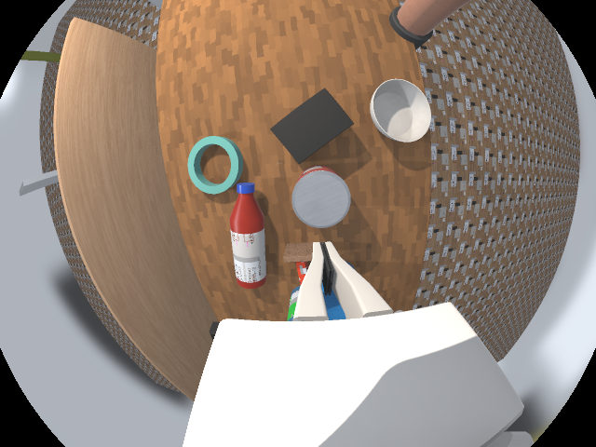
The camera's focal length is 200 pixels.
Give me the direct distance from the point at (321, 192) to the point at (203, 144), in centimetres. 22.9
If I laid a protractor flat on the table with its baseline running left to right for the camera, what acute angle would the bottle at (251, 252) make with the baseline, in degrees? 88
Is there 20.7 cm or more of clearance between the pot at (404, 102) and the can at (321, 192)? no
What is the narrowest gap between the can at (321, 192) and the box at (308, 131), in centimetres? 1.4
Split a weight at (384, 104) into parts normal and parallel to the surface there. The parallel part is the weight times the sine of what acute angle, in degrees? 0
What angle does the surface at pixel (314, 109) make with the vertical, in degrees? 90
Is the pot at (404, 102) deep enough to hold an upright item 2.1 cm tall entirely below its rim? yes
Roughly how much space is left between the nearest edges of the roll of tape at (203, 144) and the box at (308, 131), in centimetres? 7.2
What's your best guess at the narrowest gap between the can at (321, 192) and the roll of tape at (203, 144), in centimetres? 10.2
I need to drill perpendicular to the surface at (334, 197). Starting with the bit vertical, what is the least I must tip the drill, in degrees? 0
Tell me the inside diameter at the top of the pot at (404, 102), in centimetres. 10.1
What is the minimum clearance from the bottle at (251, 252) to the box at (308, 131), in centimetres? 7.9
